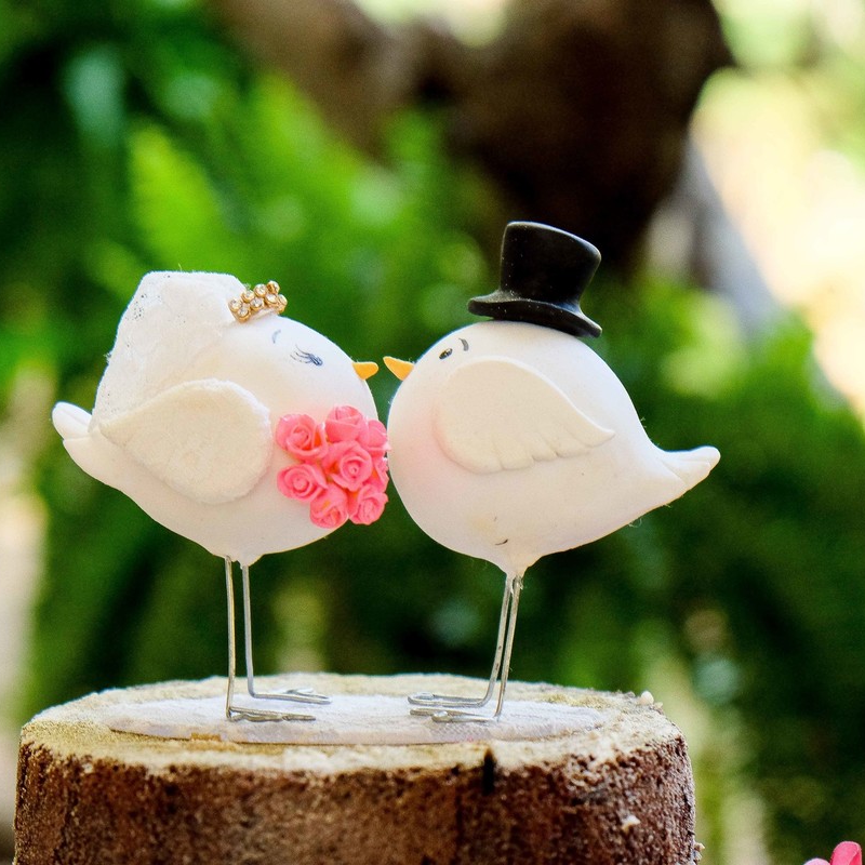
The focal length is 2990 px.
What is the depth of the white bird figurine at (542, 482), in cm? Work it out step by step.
Edges: (505, 229), (505, 699)
True span ~ 10.5 cm
Span in the image = 699 - 229 = 470 px
Distance from the camera = focal length * true span / span in the image = 2990 * 10.5 / 470 = 66.8 cm
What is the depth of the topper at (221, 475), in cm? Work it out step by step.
Edges: (113, 344), (329, 701)
True span ~ 9.3 cm
Span in the image = sqrt((329 - 113)**2 + (701 - 344)**2) = 417 px
Distance from the camera = focal length * true span / span in the image = 2990 * 9.3 / 417 = 66.7 cm
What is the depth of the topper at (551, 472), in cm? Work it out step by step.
Edges: (504, 233), (504, 701)
True span ~ 10.4 cm
Span in the image = 701 - 233 = 468 px
Distance from the camera = focal length * true span / span in the image = 2990 * 10.4 / 468 = 66.4 cm
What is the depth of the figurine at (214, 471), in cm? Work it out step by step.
Edges: (114, 341), (328, 699)
True span ~ 9.3 cm
Span in the image = sqrt((328 - 114)**2 + (699 - 341)**2) = 417 px
Distance from the camera = focal length * true span / span in the image = 2990 * 9.3 / 417 = 66.7 cm
